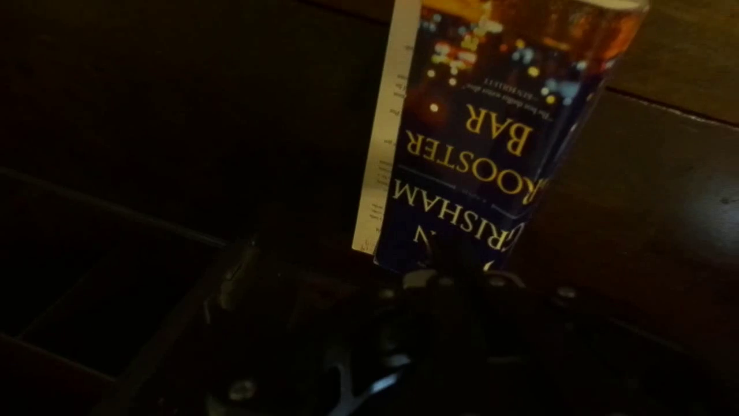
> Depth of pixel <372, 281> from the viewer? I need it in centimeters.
Measured from the camera, pixel <372, 281> is 36.5cm away.
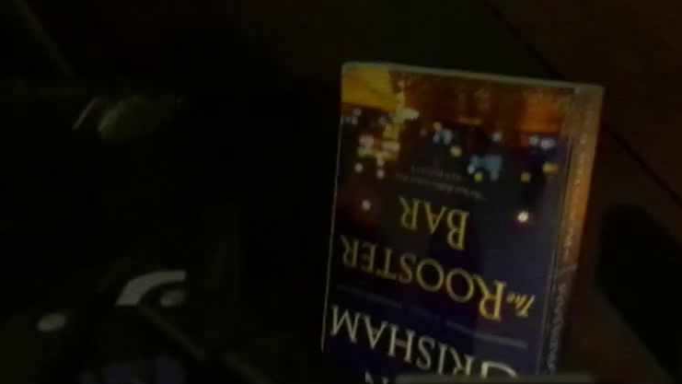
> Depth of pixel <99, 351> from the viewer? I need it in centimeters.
Measured from the camera, pixel <99, 351> is 10.6cm away.
